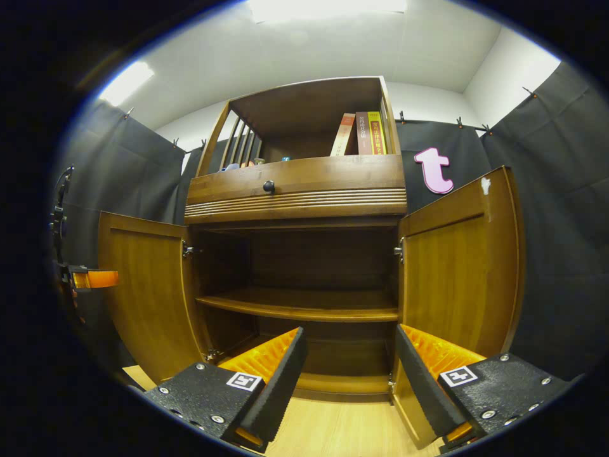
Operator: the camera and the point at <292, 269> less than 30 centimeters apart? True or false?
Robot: False
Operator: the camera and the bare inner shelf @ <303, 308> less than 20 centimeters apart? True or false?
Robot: False
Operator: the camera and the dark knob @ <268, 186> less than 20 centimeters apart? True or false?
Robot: False
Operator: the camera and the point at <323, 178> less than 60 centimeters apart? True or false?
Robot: True
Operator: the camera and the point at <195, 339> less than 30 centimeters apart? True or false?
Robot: False
